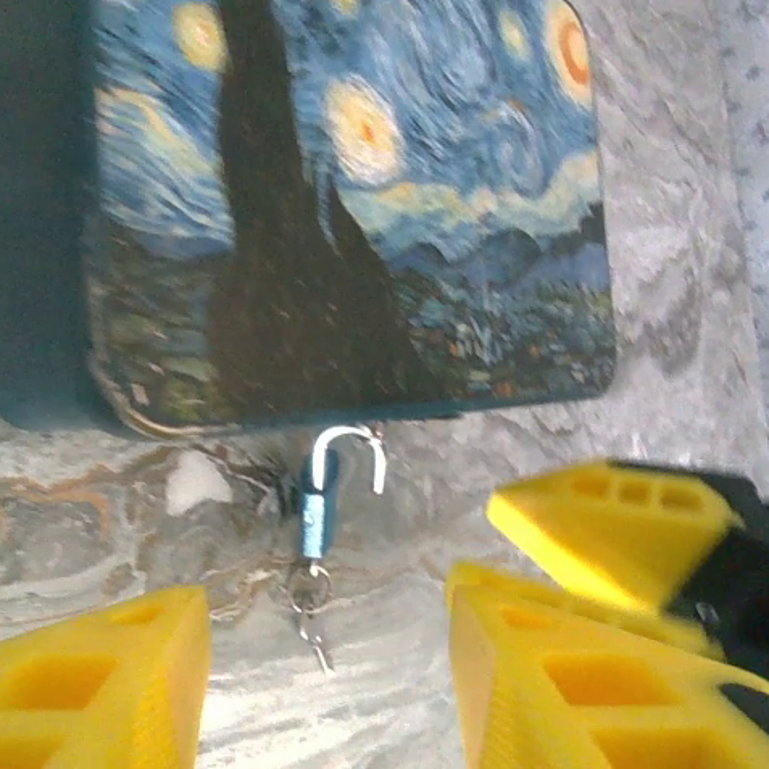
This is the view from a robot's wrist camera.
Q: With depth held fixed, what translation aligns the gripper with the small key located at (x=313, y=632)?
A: Translate 0.5 centimeters left and 9.4 centimeters down.
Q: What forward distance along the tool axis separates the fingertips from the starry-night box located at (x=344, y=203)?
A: 6.2 centimeters or so.
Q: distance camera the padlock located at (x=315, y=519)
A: 18.7 centimeters or so.
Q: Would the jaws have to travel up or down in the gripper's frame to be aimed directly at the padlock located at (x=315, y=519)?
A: The gripper should go down.
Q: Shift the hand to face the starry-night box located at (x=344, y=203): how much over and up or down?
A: You'd go 0.3 centimeters right and 4.9 centimeters up.
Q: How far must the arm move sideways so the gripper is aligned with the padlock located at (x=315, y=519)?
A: Maybe 0.4 centimeters left.
